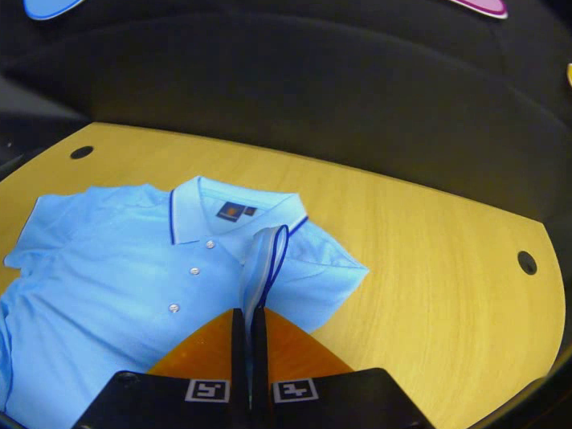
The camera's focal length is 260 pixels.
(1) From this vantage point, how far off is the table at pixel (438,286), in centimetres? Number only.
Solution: 23.7
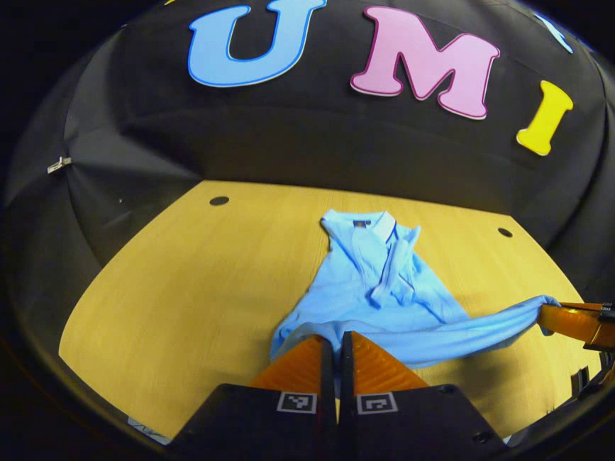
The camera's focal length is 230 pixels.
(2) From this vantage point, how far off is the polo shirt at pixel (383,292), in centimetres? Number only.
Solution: 28.7
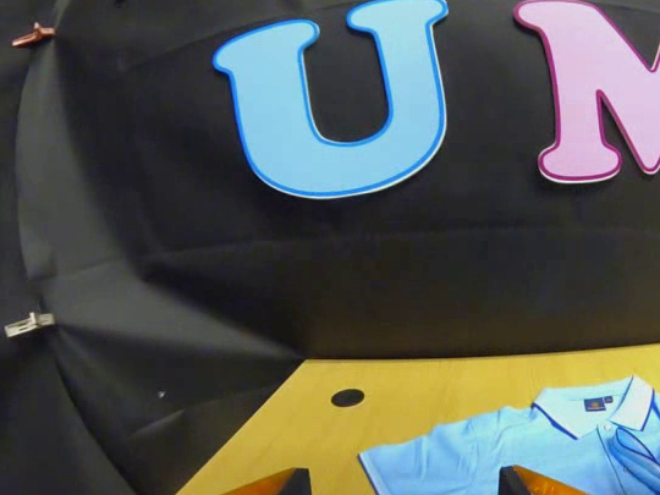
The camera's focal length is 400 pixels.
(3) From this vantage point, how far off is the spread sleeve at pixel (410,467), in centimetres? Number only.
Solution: 37.0
